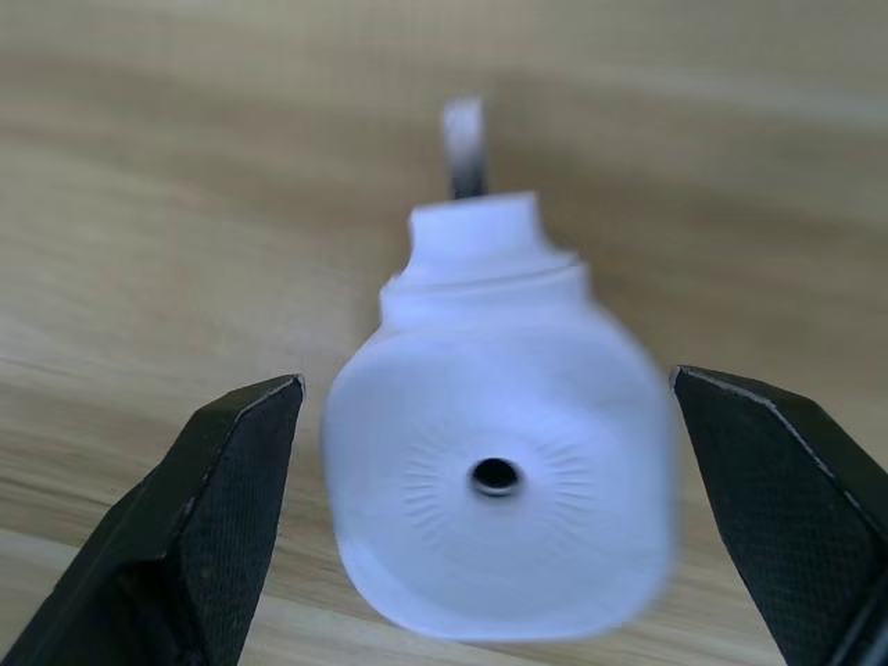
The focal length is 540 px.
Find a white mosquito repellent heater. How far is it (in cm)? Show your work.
Pixel: (500, 484)
Edges: (499, 196), (499, 640)
Apparent size = 640 − 196 = 444 px
Physical size ≈ 7.1 cm
Distance from the camera = focal length × physical size / apparent size = 540 × 7.1 / 444 = 8.6 cm
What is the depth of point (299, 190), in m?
0.115
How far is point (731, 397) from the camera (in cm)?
8.5
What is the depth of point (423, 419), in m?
0.084
